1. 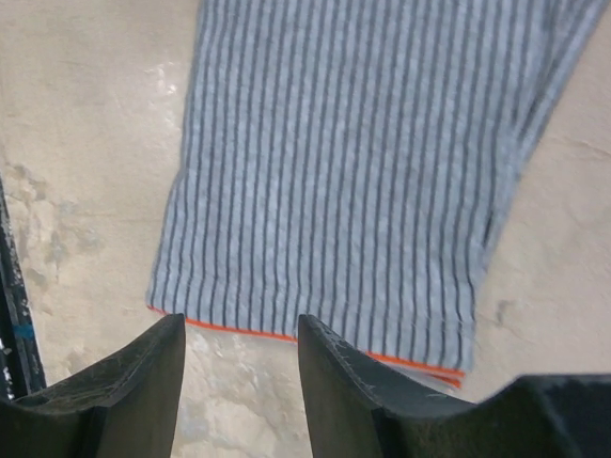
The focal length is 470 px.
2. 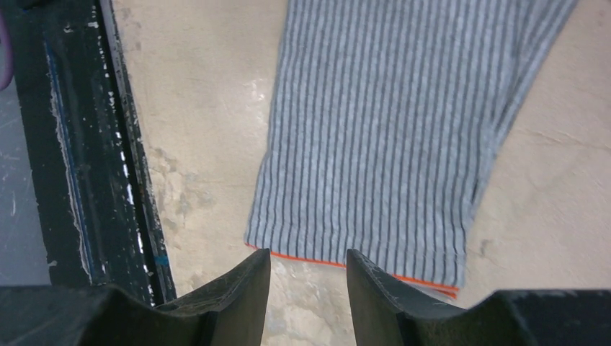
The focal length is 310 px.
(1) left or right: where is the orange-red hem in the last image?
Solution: right
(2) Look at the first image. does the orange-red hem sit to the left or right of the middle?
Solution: right
